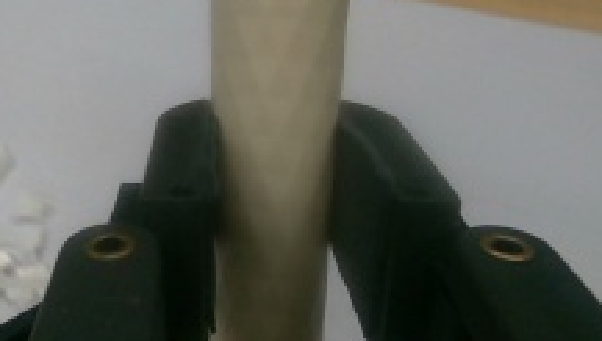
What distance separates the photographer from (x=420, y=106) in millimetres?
320

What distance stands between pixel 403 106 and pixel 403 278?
9.69 inches

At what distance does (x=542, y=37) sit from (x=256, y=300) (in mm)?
316

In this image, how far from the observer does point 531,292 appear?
6.9cm

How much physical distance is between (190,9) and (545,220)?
23.0cm

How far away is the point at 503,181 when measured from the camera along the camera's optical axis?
291 mm

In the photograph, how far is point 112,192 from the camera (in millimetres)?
269

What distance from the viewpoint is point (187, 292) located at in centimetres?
7.8

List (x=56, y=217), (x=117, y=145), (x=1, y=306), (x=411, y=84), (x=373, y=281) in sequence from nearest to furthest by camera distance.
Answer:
(x=373, y=281), (x=1, y=306), (x=56, y=217), (x=117, y=145), (x=411, y=84)

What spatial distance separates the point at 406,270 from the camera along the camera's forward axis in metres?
0.08

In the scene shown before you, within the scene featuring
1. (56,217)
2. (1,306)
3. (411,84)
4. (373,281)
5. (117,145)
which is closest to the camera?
(373,281)

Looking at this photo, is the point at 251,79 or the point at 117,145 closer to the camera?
the point at 251,79

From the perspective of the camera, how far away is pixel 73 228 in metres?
0.26

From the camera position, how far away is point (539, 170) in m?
0.30

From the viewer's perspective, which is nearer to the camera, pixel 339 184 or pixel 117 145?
pixel 339 184

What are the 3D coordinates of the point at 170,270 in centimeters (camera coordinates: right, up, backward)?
(-1.7, -1.3, -7.7)

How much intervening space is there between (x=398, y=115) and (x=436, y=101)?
2.5 centimetres

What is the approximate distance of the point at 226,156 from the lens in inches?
3.68

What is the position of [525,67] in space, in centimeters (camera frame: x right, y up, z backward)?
(12.2, 5.7, -34.6)

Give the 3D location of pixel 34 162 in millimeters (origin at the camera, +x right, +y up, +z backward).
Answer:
(-129, 4, -278)

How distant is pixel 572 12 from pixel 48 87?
1.090 feet

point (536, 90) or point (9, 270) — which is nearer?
point (9, 270)
